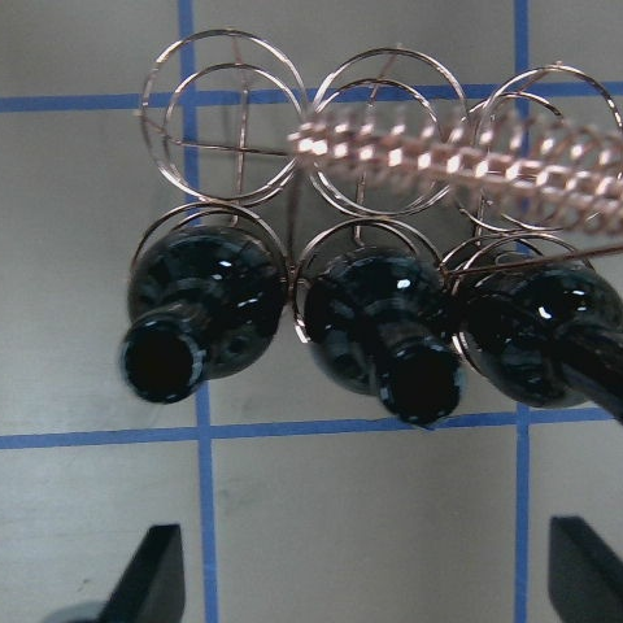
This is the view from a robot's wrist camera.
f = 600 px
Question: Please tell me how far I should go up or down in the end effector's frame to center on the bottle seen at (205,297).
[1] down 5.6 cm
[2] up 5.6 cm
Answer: 2

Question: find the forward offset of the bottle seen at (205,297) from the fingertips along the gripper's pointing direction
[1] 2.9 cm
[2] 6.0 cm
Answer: 2

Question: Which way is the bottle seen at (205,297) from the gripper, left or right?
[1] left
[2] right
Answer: 1

